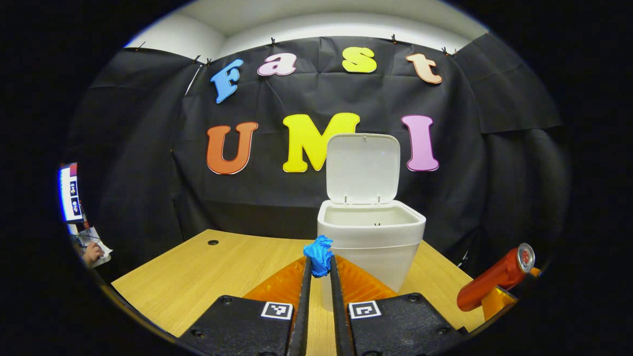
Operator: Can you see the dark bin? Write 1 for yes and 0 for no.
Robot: 0
Operator: what depth is the spot at (455, 259) at
Robot: approx. 60.5 cm
Operator: Can you estimate how far the single white bin located at (371, 241) is from the spot at (358, 199)?
Robot: approx. 19.2 cm
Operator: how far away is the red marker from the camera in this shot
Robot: No red marker in view, so I can't say.
